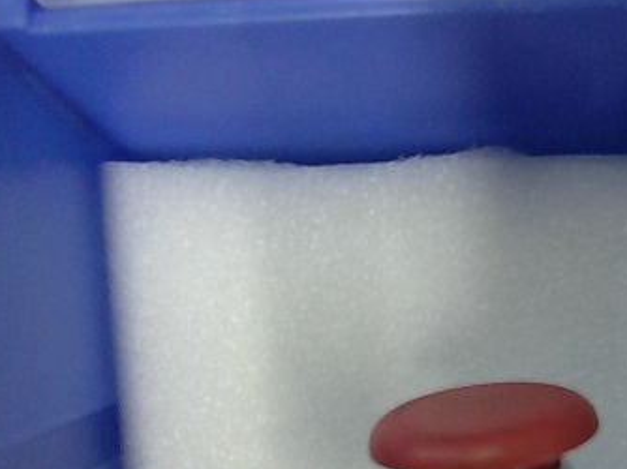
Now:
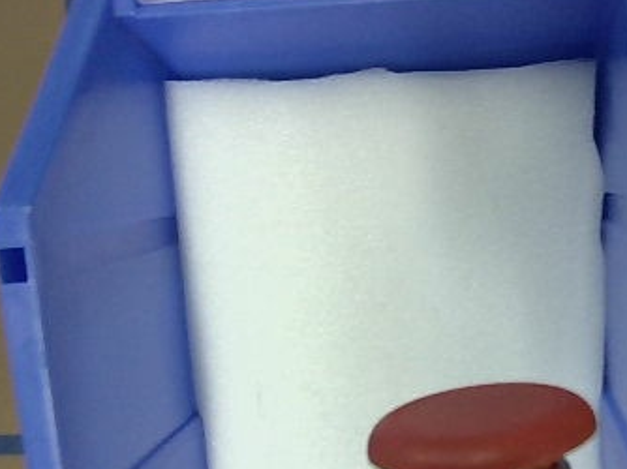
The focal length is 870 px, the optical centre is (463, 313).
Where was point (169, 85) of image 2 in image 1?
[110, 169]
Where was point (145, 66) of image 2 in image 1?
[60, 134]
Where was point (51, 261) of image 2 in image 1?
out of view
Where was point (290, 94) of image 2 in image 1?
[330, 191]
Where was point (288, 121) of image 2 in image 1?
[325, 239]
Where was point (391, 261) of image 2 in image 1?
out of view
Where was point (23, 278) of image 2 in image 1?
out of view
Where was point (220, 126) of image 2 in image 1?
[200, 246]
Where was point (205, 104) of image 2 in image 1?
[174, 205]
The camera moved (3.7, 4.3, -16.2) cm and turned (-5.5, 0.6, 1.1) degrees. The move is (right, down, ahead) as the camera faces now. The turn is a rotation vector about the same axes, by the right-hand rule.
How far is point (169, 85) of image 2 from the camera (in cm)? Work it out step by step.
In image 1: (110, 169)
Lens distortion: small
Without the rotation = (110, 169) rotated by (5.5, -0.6, -1.1) degrees = (88, 88)
Disparity in x = 88 − 169 = -81 px
Pixels from centre = 88 − 463 = -375 px
Depth = (focal length × move right − pixels from centre × move ahead) / disparity = (870 × 3.7 − (-375) × (-16.2)) / (-81) = (3219 − 6075) / (-81) = -2856 / (-81) = 35.3 cm
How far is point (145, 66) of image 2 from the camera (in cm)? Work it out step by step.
In image 1: (60, 134)
Lens distortion: small
Without the rotation = (60, 134) rotated by (5.5, -0.6, -1.1) degrees = (35, 52)
Disparity in x = 35 − 145 = -110 px
Pixels from centre = 35 − 463 = -428 px
Depth = (focal length × move right − pixels from centre × move ahead) / disparity = (870 × 3.7 − (-428) × (-16.2)) / (-110) = (3219 − 6933.6) / (-110) = -3714.6 / (-110) = 33.8 cm
